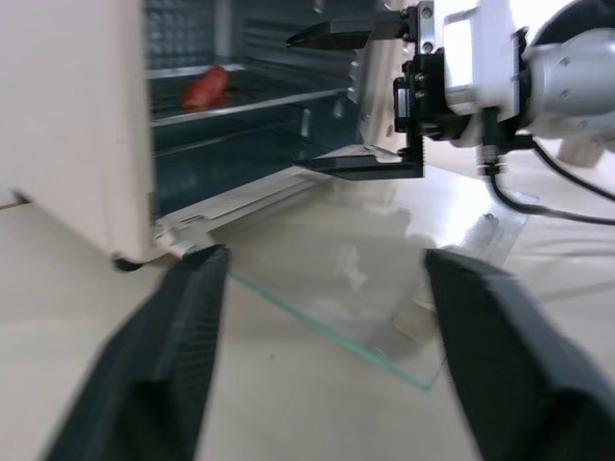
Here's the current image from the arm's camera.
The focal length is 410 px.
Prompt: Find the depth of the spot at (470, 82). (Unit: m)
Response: 0.219m

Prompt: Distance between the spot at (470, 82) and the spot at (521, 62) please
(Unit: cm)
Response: 3.6cm

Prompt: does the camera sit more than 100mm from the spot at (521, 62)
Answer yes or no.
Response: yes

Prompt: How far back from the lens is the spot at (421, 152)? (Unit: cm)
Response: 27.2cm

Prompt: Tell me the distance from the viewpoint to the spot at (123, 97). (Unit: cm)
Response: 18.3cm

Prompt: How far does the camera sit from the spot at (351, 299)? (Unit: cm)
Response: 25.2cm

